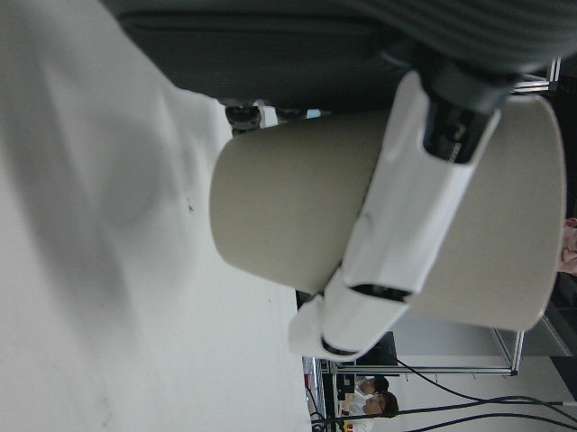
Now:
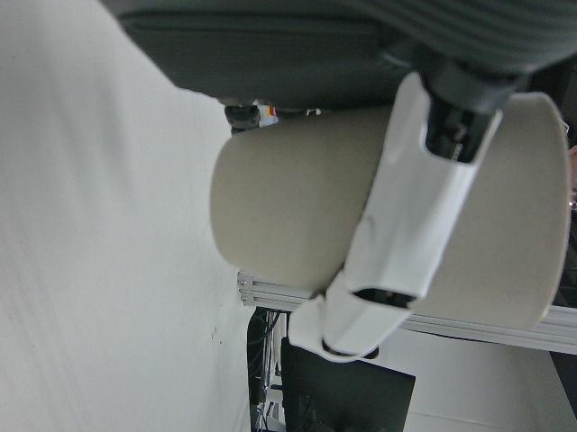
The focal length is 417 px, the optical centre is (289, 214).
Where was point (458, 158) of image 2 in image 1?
on the gripper
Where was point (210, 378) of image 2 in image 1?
out of view
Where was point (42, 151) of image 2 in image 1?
out of view
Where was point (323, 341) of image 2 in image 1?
on the gripper
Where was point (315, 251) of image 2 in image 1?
moved
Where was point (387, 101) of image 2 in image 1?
on the gripper
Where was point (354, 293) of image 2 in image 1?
on the gripper
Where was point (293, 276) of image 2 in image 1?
moved
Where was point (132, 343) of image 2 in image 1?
out of view
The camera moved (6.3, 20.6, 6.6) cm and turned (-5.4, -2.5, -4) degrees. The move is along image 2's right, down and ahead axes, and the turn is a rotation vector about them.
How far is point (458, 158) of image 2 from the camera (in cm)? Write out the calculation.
Match in image 1: it moves with the camera, so can't triangulate
Estimated depth ≈ 7.4 cm
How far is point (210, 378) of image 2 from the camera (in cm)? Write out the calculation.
Match in image 1: out of view, so can't triangulate
Estimated depth ≈ 61.0 cm
